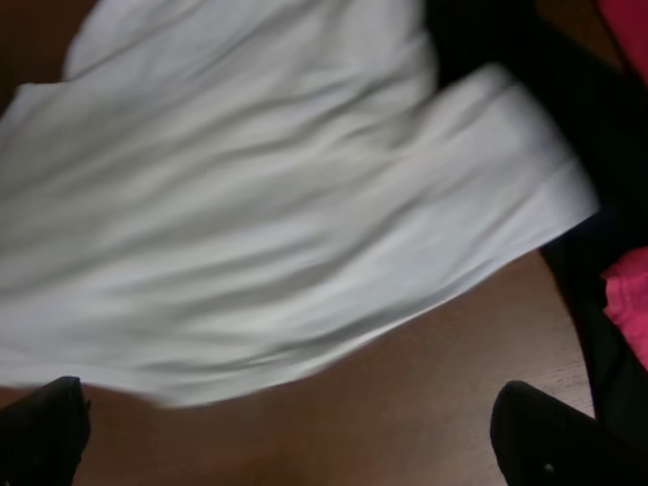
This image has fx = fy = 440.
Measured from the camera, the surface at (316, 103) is 15 inches away.
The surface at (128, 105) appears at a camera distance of 15 inches.
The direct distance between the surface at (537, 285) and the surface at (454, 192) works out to 4 inches.
